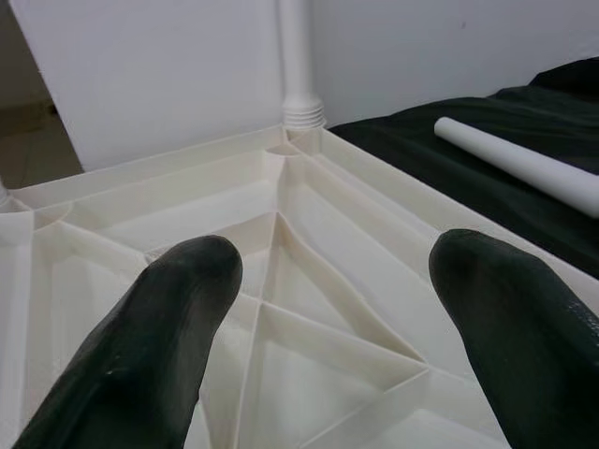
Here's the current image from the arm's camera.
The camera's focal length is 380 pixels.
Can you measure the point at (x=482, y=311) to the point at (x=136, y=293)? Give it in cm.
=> 7
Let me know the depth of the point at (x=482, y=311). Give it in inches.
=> 3
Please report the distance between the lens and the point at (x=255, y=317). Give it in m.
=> 0.23
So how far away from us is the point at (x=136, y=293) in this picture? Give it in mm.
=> 67
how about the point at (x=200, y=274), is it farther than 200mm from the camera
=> no
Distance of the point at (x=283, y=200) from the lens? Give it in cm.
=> 35
